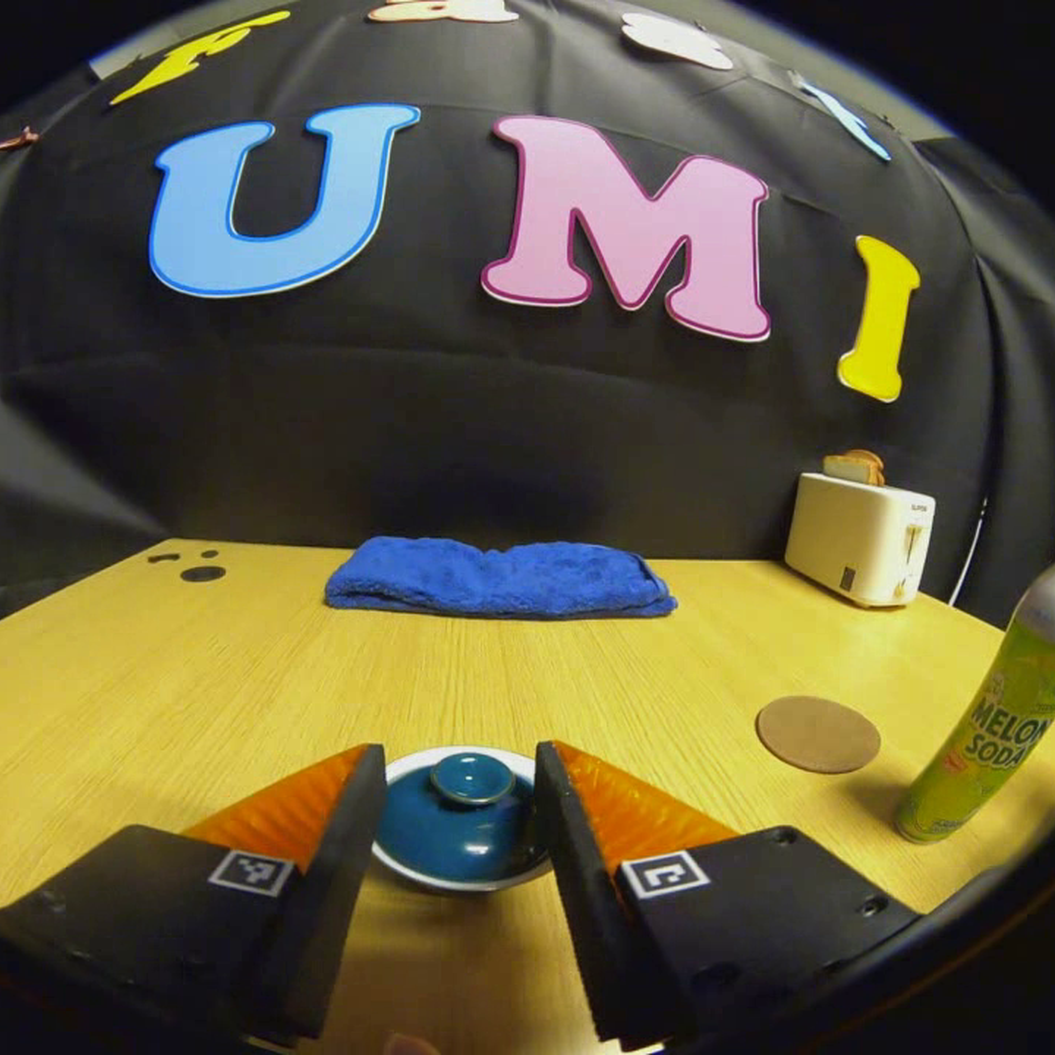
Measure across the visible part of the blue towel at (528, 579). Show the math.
Real size ≈ 32.4 cm
Edge pixels: (335, 573), (664, 584)
Apparent size = sqrt((664 - 335)^2 + (584 - 573)^2) = 329 px
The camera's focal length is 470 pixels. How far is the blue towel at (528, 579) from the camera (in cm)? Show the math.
Depth = focal length * real size / apparent size = 470 * 32.4 / 329 = 46.3 cm
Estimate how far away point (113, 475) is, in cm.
50.4
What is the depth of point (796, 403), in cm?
47.2
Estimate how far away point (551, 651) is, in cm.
35.0
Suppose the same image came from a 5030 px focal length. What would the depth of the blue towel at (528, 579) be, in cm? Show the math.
Depth = focal length * real size / apparent size = 5030 * 32.4 / 329 = 495.4 cm
